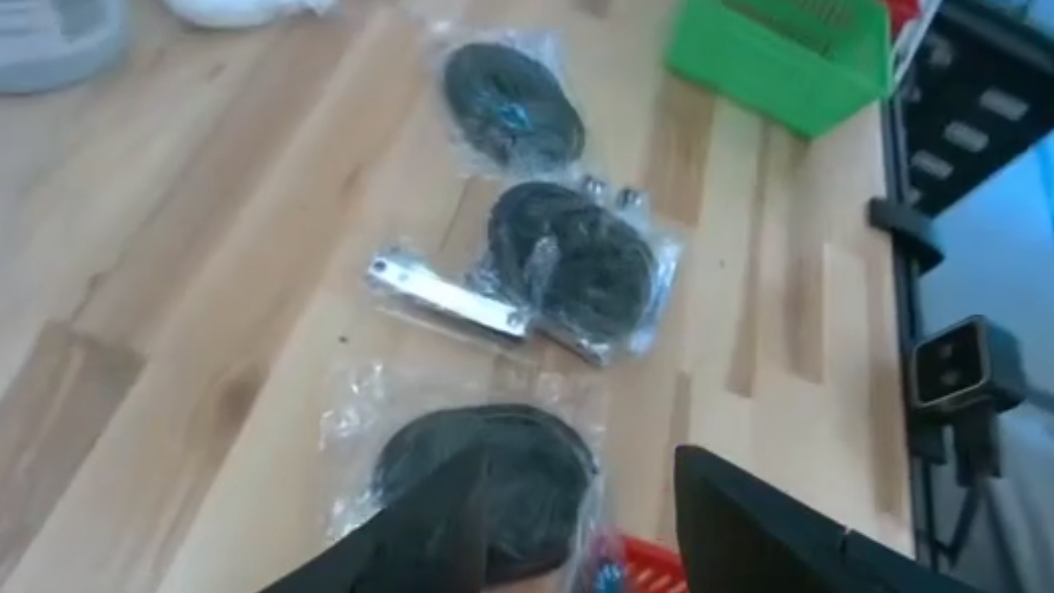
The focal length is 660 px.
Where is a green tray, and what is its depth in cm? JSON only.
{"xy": [791, 49], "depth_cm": 41.1}
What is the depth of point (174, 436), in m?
0.25
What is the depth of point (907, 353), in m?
0.39
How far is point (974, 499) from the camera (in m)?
0.33
